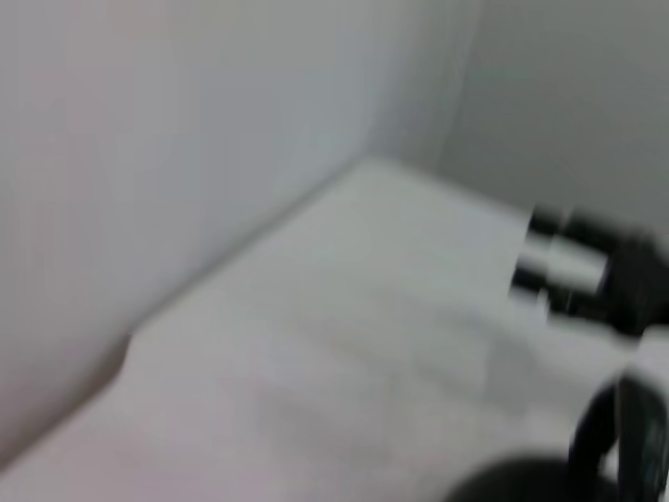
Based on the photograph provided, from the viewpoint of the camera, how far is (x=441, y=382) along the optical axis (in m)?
0.469

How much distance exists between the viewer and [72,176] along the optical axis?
0.348 metres

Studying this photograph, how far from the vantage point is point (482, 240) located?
2.123 ft

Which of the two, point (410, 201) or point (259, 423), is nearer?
point (259, 423)

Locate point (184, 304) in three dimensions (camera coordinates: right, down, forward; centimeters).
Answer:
(-11.0, 3.9, 48.9)

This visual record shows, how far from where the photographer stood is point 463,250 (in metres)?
0.624

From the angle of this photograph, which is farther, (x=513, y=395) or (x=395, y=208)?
(x=395, y=208)

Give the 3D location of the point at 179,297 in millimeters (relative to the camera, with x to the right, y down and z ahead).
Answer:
(-114, 34, 491)

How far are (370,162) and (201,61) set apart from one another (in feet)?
1.199

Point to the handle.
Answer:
[612, 439]

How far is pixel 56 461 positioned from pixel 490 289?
0.378 metres

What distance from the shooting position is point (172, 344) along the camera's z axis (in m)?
0.456

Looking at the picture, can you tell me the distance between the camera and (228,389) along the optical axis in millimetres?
430

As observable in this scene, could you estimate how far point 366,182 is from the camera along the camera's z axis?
2.326 feet

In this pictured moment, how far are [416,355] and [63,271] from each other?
0.259 meters

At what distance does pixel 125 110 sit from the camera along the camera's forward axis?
366 mm

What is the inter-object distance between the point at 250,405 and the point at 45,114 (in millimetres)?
218

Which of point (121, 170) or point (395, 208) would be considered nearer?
point (121, 170)
